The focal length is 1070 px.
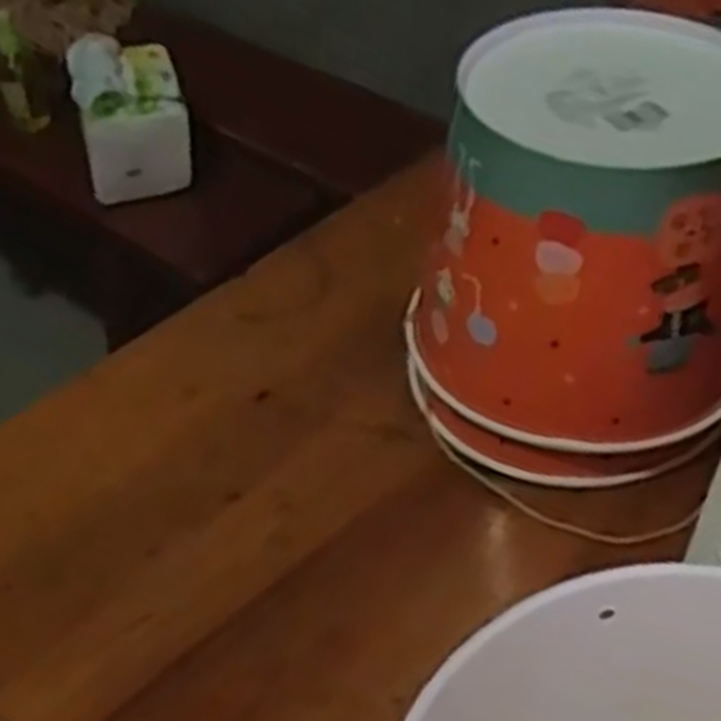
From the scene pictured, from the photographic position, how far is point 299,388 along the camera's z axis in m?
0.539

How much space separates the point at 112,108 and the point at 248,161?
136mm

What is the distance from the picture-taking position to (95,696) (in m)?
0.415

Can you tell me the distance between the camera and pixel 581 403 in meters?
0.461

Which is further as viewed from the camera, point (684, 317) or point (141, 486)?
point (141, 486)

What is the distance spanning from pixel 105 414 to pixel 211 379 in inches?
2.20

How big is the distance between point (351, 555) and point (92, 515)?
0.395 feet

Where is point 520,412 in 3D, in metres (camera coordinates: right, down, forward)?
(0.071, 0.024, 0.477)

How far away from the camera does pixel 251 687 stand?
423 millimetres

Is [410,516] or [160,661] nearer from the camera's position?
[160,661]

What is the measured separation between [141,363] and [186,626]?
0.515ft

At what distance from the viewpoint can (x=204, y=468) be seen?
500 millimetres

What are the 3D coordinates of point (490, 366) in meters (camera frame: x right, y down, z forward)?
(0.056, 0.003, 0.465)

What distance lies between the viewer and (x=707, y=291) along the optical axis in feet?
1.428

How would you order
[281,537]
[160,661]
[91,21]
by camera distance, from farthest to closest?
[91,21], [281,537], [160,661]

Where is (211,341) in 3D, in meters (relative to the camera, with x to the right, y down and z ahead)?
(-0.078, -0.009, 0.560)

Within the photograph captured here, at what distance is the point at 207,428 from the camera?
518mm

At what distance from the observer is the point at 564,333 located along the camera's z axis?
44.6 cm

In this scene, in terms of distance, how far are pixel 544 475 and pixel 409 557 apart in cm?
7.7

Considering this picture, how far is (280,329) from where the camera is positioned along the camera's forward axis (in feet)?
1.879

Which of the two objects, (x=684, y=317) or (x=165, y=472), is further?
(x=165, y=472)

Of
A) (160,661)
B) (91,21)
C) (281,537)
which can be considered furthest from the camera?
(91,21)

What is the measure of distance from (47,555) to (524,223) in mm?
250
